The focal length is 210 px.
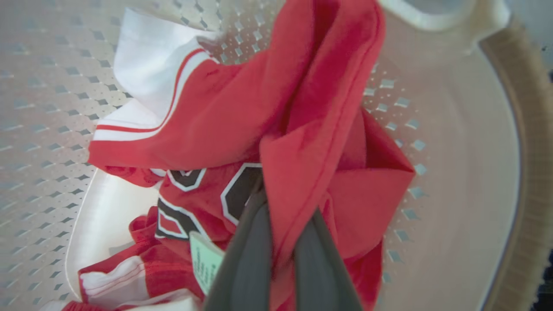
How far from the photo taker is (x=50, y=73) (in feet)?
0.356

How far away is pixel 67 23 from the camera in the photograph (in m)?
0.101

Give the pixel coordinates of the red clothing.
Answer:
(241, 107)

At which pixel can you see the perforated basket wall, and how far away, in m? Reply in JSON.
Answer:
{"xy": [43, 107], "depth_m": 0.116}

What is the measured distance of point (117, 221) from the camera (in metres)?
0.179

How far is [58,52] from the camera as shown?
106mm

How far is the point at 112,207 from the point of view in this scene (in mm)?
179

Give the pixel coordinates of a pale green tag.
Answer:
[205, 261]

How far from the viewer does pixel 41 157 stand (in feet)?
0.426

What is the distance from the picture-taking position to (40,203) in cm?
14.1
